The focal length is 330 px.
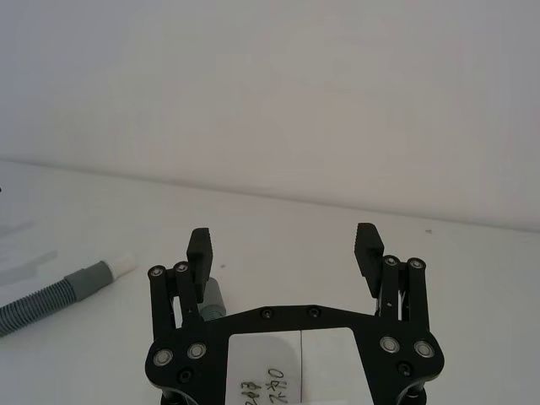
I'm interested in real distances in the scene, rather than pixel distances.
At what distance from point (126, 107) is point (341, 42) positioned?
1.010ft

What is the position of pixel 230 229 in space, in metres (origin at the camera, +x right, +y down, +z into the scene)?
(-0.051, 0.033, 0.415)

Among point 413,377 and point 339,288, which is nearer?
point 413,377

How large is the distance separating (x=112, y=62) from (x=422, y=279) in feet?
1.525

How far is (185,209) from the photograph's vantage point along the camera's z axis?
44.5cm

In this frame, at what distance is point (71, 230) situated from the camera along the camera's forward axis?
0.394m

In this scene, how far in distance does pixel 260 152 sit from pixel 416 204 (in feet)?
0.754

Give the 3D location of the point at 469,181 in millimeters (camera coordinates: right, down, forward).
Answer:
(257, -27, 428)

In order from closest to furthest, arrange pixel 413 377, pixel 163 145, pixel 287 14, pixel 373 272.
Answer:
1. pixel 413 377
2. pixel 373 272
3. pixel 287 14
4. pixel 163 145

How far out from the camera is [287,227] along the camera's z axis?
42.5cm

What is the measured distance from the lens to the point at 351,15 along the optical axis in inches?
14.32

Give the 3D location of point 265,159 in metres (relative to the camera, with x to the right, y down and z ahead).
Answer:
(-0.009, -0.060, 0.471)

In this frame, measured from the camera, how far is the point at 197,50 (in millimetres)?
413

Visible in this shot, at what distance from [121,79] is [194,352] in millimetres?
447

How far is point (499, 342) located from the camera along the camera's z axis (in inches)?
11.90

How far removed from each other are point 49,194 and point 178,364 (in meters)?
0.457

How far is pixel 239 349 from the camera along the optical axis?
0.348ft

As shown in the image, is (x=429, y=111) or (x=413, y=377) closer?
(x=413, y=377)

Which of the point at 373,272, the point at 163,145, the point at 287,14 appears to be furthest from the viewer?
the point at 163,145

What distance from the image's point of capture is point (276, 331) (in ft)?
0.365

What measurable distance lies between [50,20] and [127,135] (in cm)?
16.7

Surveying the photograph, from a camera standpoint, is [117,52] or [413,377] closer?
[413,377]

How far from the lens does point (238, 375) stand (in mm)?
99
